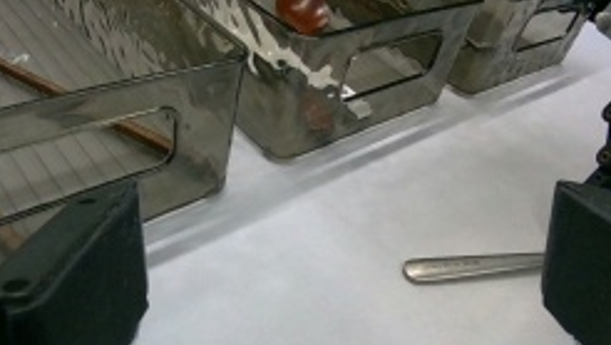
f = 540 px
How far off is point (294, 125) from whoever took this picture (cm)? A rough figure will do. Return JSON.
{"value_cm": 28}

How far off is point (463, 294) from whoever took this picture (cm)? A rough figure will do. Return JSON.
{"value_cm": 25}

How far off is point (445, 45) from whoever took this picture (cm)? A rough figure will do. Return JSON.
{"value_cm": 33}

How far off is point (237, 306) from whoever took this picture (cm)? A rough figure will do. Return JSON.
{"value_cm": 22}

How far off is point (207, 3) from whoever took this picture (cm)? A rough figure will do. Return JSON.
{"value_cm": 29}

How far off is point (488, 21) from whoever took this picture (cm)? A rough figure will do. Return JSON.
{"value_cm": 36}

